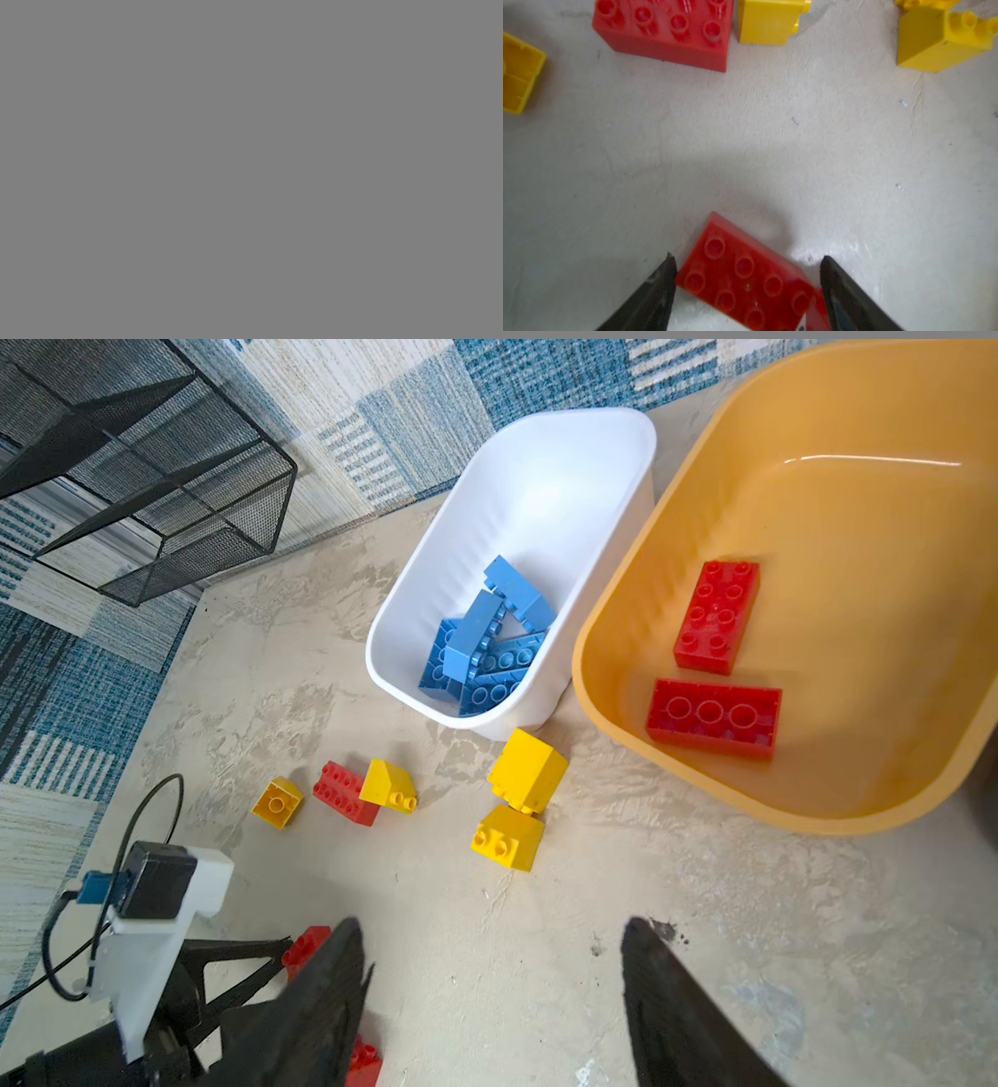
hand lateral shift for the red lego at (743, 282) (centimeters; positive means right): -0.2
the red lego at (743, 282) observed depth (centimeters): 8.6
